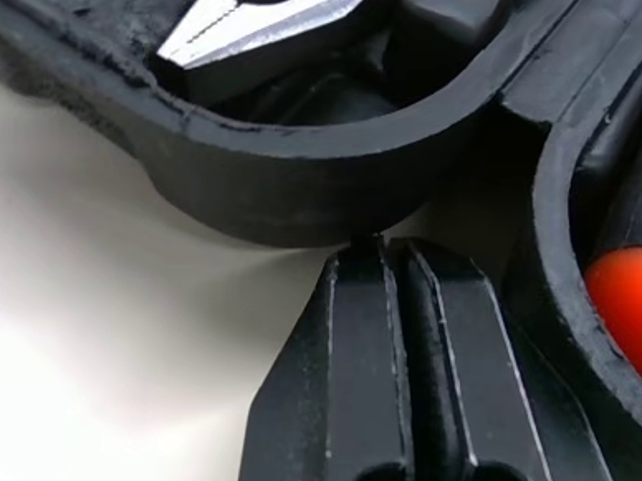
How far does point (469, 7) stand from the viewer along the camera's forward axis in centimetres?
9.1

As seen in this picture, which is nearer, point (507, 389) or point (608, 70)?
point (507, 389)

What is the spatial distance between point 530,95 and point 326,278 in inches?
1.34

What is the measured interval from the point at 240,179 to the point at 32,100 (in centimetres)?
5.8

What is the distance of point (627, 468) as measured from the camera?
0.215 feet

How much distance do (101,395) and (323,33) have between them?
2.26 inches

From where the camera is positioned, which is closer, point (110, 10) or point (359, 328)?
point (359, 328)

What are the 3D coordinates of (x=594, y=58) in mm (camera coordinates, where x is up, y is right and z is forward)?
(24, 36, 83)

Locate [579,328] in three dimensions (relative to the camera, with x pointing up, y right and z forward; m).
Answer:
(-0.009, 0.026, 0.063)

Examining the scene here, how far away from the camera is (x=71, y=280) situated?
0.330 feet

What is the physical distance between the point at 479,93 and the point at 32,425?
7.1 centimetres

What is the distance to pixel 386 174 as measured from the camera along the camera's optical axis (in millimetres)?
79

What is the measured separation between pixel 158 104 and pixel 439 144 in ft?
0.11

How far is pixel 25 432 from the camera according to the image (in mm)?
87

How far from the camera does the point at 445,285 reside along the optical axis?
72 millimetres

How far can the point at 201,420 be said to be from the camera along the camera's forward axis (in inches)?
3.51

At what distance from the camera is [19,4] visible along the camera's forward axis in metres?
0.08

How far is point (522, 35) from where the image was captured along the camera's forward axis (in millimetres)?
85

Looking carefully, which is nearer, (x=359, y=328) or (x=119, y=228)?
(x=359, y=328)

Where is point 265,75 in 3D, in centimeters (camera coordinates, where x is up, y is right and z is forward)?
(2.2, -0.7, 9.0)

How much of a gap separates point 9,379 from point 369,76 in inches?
2.61
